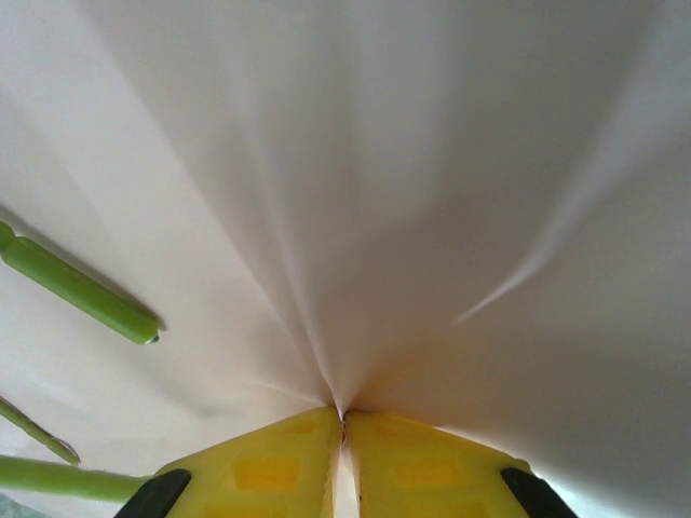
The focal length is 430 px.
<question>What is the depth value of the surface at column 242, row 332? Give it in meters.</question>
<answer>0.076</answer>
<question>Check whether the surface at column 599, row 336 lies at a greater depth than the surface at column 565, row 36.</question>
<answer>Yes.</answer>
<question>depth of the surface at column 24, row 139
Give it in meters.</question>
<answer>0.060</answer>
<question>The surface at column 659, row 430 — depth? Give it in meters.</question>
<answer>0.070</answer>
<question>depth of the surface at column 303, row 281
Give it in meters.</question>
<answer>0.063</answer>
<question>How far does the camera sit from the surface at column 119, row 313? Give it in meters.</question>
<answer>0.076</answer>
